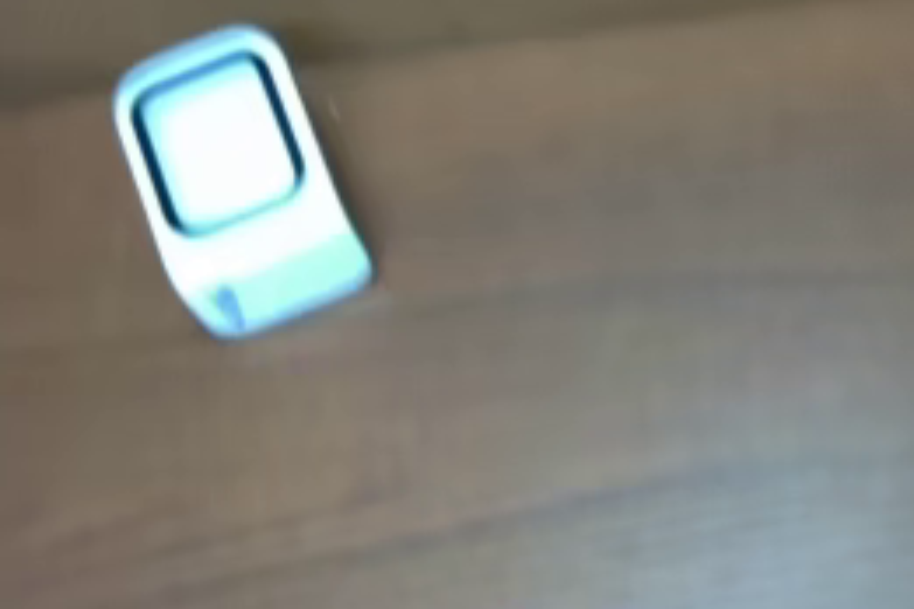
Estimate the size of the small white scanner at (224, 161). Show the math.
Actual size ≈ 14.5 cm
Endpoints: (175, 46), (290, 316)
Apparent size = √((290 - 175)² + (316 - 46)²) = 293 px
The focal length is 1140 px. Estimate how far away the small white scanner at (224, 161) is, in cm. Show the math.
Distance from the camera = focal length · actual size / apparent size = 1140 · 14.5 / 293 = 56.4 cm
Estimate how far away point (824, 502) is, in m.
0.50
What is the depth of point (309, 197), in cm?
54.3
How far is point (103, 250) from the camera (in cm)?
62.7
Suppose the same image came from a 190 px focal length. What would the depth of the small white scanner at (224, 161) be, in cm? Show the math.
Distance from the camera = focal length · actual size / apparent size = 190 · 14.5 / 293 = 9.4 cm
